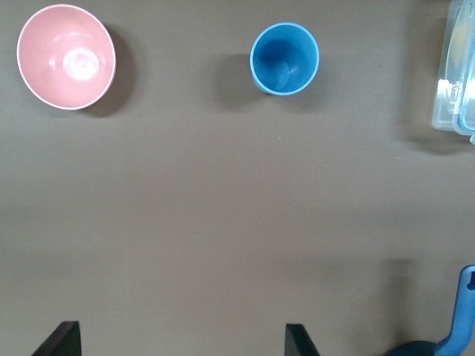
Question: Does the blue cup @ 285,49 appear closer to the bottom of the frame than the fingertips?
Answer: no

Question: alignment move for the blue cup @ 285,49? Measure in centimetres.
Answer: right 11.9 and up 23.5

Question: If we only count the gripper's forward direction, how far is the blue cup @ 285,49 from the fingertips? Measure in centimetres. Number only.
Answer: 34.2

